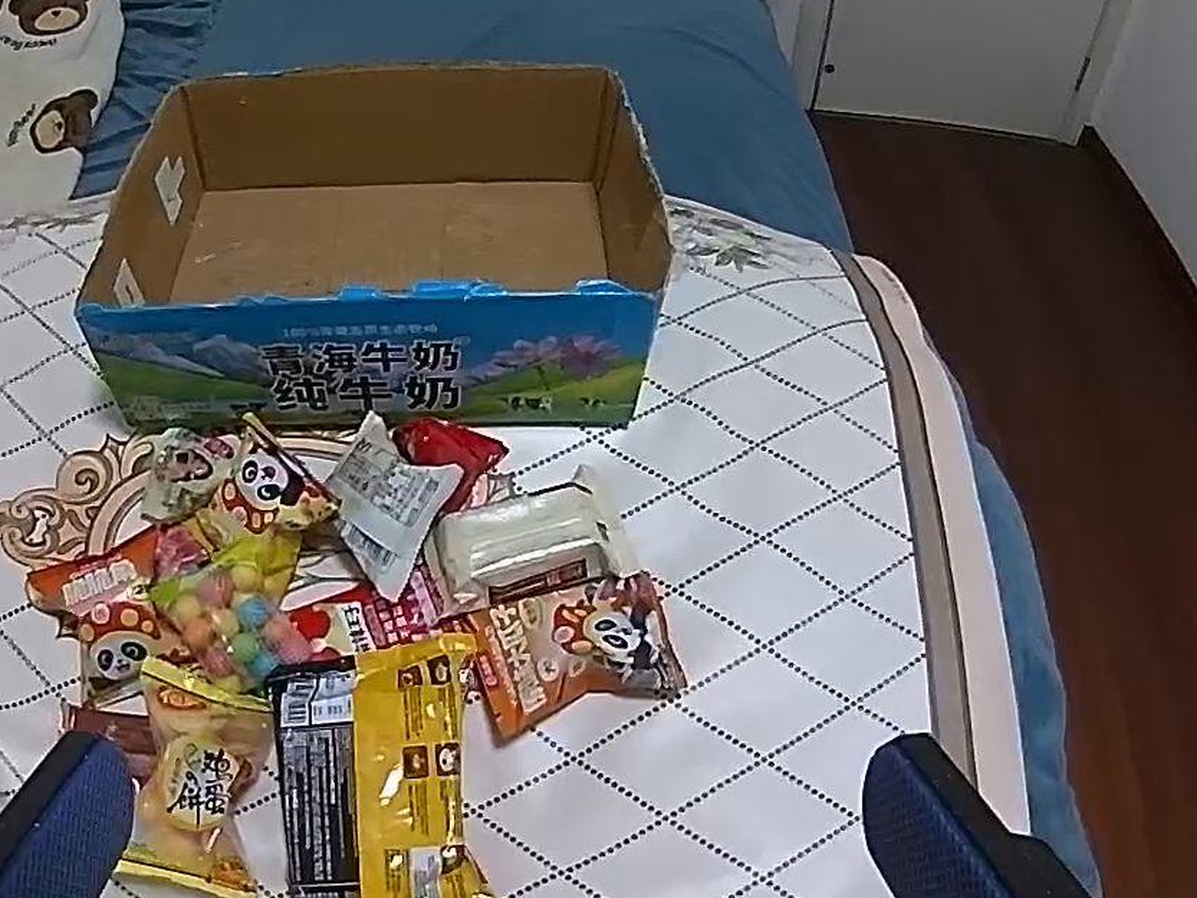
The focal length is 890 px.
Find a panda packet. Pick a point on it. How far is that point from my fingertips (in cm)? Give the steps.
Where the fingertips would meet: pixel (508, 728), depth ~ 12.9 cm
Panda packet: pixel (553, 648), depth ~ 45.1 cm
Ahead = object depth - fingertip depth = 45.1 - 12.9 = 32.2 cm
Right of the fingertips ~ 2.6 cm
Down from the fingertips ~ 4.8 cm
Straight-line distance = sqrt(ahead**2 + right**2 + down**2) = sqrt(32.2**2 + 2.6**2 + 4.8**2) = 32.7 cm
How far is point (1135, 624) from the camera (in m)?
1.129
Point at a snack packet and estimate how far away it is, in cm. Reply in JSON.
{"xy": [370, 732], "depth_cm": 43.9}
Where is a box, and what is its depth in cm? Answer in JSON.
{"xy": [322, 246], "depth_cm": 61.5}
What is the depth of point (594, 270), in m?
0.604
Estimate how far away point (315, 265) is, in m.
0.606
